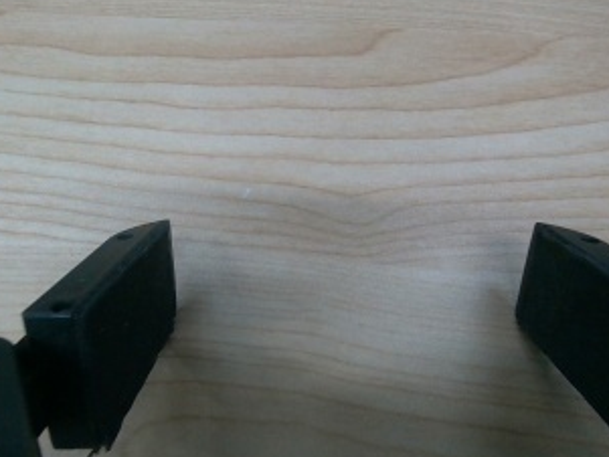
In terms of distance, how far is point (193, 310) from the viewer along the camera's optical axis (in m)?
0.104

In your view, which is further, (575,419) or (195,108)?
(195,108)

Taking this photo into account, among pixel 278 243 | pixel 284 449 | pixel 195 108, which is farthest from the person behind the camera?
pixel 195 108

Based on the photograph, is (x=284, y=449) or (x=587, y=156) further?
(x=587, y=156)

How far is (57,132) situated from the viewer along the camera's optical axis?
0.422 ft

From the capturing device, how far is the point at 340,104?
0.436 ft

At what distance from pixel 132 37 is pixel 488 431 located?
6.08 inches

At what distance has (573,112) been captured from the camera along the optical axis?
13.2cm

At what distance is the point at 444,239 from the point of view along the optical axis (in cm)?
11.3

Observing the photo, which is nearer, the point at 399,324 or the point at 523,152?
the point at 399,324

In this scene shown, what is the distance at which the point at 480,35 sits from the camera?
0.482 ft

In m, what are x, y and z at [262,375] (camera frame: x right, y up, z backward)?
(-0.009, -0.033, -0.098)

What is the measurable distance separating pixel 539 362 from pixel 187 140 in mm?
107

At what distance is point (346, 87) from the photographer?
0.136m

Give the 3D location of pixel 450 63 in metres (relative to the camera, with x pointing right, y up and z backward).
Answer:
(0.047, 0.053, -0.141)

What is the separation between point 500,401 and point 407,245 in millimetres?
41

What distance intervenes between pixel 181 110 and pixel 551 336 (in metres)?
0.112

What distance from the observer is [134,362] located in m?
0.074

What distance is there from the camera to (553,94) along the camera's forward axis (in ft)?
0.443

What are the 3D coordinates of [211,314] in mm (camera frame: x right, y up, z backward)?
(-22, -20, -104)

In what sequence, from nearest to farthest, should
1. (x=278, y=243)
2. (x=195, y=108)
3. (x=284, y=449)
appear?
(x=284, y=449) → (x=278, y=243) → (x=195, y=108)

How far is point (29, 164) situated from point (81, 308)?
8.4 cm

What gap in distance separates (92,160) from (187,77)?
39 millimetres
